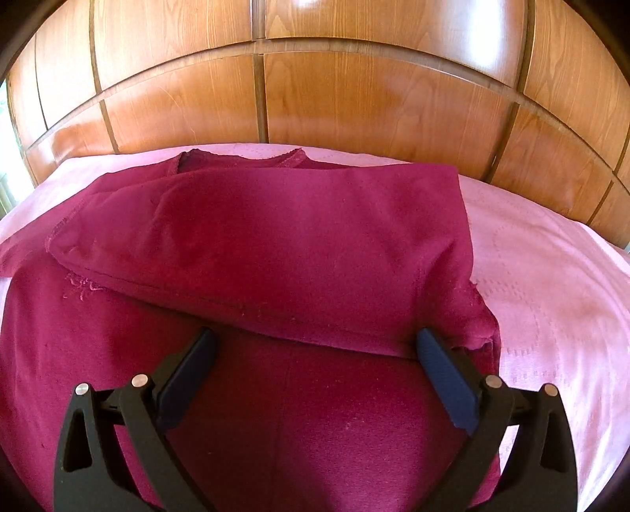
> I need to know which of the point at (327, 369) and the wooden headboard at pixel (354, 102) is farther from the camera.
The wooden headboard at pixel (354, 102) sits farther back.
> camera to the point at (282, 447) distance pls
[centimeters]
That's 7.5 centimeters.
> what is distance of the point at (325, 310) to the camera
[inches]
About 4.4 inches.
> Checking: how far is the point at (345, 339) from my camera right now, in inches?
Approximately 4.1 inches.
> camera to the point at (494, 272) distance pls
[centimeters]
15.6 centimeters or so.
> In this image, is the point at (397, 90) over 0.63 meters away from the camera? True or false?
False.
